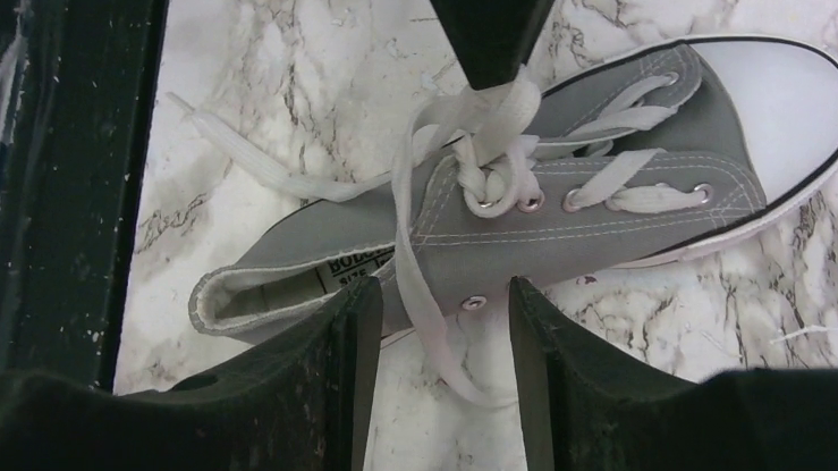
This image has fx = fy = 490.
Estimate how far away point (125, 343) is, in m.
0.220
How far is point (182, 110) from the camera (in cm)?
23.5
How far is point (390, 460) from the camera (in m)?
0.210
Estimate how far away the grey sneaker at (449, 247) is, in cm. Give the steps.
Real size ≈ 22.6 cm
Opposite edges: (191, 297), (830, 174)
Apparent size = √((830 − 191)² + (297 − 174)²) = 651 px
Depth = focal length × real size ÷ apparent size = 490 × 22.6 ÷ 651 = 17.0 cm
